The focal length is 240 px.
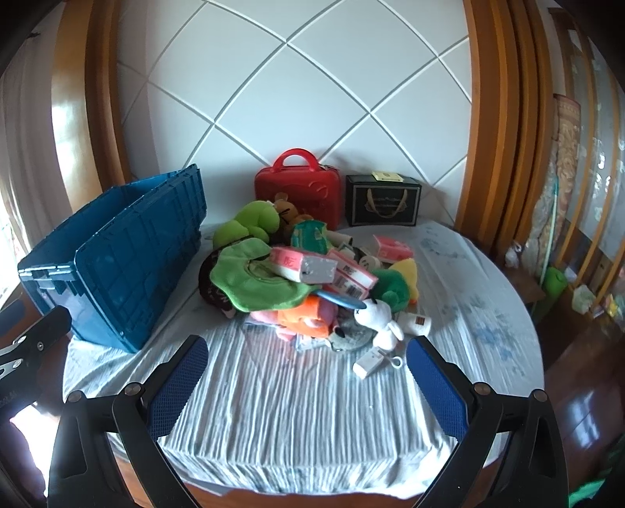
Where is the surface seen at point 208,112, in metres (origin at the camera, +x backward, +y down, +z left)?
(-0.726, -0.590, 0.381)

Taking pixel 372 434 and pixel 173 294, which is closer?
pixel 372 434

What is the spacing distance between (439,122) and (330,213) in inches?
23.91

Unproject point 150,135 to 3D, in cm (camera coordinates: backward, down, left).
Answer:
(-74.6, -55.3, 66.5)

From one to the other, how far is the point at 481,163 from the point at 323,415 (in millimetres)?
1018

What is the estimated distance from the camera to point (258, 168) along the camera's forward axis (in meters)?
0.88

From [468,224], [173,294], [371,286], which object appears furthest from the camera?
[468,224]

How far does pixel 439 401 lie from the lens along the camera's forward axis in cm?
7.3

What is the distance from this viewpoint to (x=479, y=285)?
592 millimetres

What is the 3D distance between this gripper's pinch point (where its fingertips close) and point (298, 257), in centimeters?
29.3

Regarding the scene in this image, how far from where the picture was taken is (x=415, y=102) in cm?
69.8

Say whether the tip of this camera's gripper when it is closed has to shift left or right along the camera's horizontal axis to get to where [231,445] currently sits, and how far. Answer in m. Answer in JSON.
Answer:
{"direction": "left", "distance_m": 0.131}

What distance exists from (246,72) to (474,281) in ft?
3.44

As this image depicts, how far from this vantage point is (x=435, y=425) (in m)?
0.31

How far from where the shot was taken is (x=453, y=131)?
745mm

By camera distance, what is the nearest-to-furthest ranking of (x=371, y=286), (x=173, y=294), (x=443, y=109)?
1. (x=371, y=286)
2. (x=173, y=294)
3. (x=443, y=109)

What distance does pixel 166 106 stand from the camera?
68.3 cm

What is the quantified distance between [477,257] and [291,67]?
0.95m

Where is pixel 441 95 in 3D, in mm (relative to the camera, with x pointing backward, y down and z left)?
(-661, -672, -525)

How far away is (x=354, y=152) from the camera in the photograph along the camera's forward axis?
0.84 m

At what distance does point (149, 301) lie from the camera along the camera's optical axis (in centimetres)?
46.5

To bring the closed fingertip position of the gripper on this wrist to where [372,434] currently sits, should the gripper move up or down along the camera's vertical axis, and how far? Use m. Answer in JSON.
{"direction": "down", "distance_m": 0.245}

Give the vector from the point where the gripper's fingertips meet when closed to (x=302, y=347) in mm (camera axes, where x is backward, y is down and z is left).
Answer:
(-346, 130, 11)

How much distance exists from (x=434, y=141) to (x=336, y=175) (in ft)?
1.56

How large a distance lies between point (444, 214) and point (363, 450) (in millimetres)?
1031

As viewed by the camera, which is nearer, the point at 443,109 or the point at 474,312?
the point at 474,312

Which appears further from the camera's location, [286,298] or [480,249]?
[480,249]
